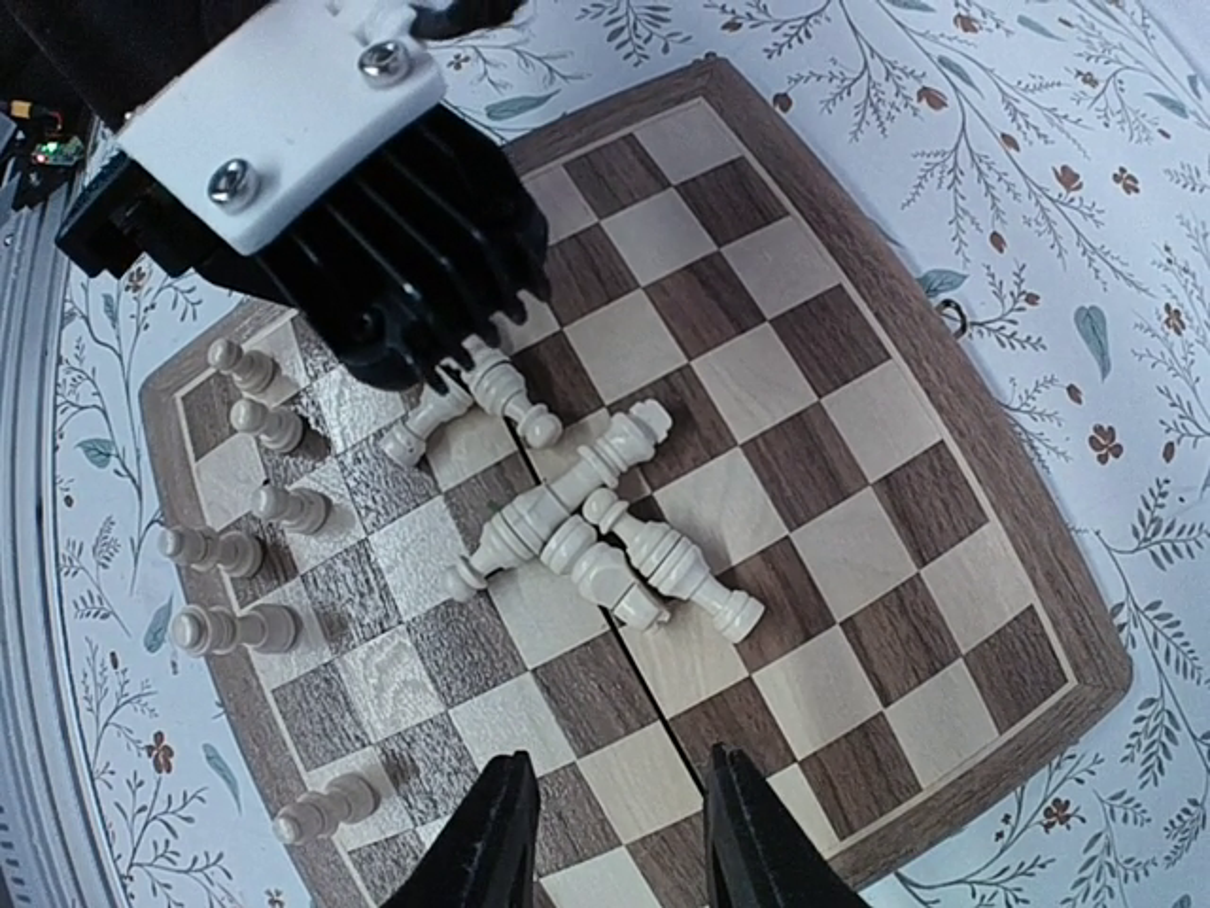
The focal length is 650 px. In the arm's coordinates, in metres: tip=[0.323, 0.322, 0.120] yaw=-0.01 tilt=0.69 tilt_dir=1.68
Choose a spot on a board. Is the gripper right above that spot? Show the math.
Board: pixel (934, 647)
Going straight down, the gripper lands at: (645, 702)
Gap right in the image ≈ 0.088 m
Gap up in the image ≈ 0.010 m
Image right, in the arm's axes = (cos(yaw), sin(yaw)) = (cos(-0.01), sin(-0.01)) = (1.000, -0.010)
Image up, in the arm's axes = (-sin(yaw), cos(yaw)) = (0.010, 1.000)
Move = gap right · image right + gap up · image up = 0.088 · (1.000, -0.010) + 0.010 · (0.010, 1.000) = (0.088, 0.009) m
Goal = tip + move = (0.323, 0.322) + (0.088, 0.009) = (0.411, 0.331) m
Distance to move = √(0.088² + 0.009²) = 0.088 m
Lined up (within 0.02 m)? 0.088 ≥ 0.02, so no
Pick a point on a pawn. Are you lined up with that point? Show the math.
Pawn: pixel (278, 426)
Going straight down, the gripper lands at: (645, 702)
Gap right in the image ≈ -0.120 m
Gap up in the image ≈ 0.086 m
Image right, in the arm's axes = (cos(yaw), sin(yaw)) = (cos(-0.01), sin(-0.01)) = (1.000, -0.010)
Image up, in the arm's axes = (-sin(yaw), cos(yaw)) = (0.010, 1.000)
Move = gap right · image right + gap up · image up = -0.120 · (1.000, -0.010) + 0.086 · (0.010, 1.000) = (-0.119, 0.087) m
Goal = tip + move = (0.323, 0.322) + (-0.119, 0.087) = (0.204, 0.409) m
Distance to move = √((-0.119)² + 0.087²) = 0.147 m
Lined up (within 0.02 m)? 0.147 ≥ 0.02, so no
